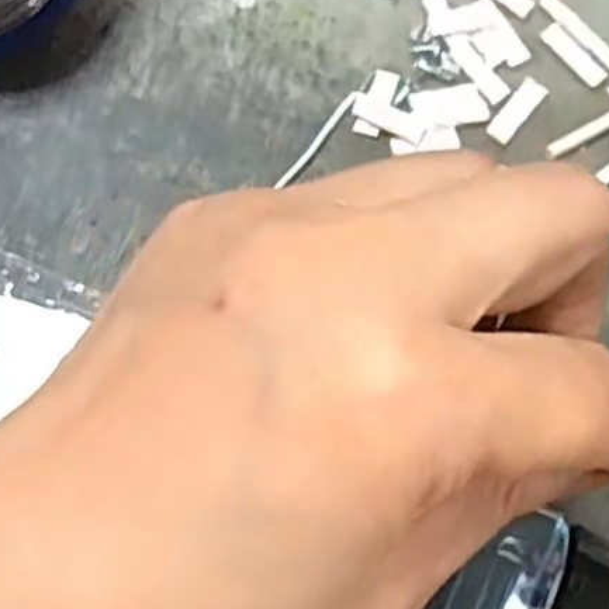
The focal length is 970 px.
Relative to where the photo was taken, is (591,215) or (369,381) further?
(591,215)

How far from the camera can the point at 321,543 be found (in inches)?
5.16

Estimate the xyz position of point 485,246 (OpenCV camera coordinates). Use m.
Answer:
(0.027, -0.009, 0.146)

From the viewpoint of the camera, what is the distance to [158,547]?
134 mm

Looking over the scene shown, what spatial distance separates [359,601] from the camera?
143mm

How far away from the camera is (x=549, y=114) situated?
0.939 feet

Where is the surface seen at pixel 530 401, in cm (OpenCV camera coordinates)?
(3.1, 1.3, 13.6)

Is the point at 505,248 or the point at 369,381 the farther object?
the point at 505,248

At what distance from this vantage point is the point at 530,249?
149 millimetres

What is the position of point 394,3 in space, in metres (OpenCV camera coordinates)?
(0.027, -0.091, 0.290)

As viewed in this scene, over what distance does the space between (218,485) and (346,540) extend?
0.019 m

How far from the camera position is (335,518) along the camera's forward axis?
0.130m

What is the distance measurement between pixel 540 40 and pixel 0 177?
0.164 meters

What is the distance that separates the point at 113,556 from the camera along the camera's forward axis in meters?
0.136

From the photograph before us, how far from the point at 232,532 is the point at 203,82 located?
0.178 metres

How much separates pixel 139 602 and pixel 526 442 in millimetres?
58

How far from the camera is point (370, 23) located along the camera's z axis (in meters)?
0.289

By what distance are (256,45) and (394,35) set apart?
0.136 ft

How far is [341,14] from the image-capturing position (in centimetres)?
28.9
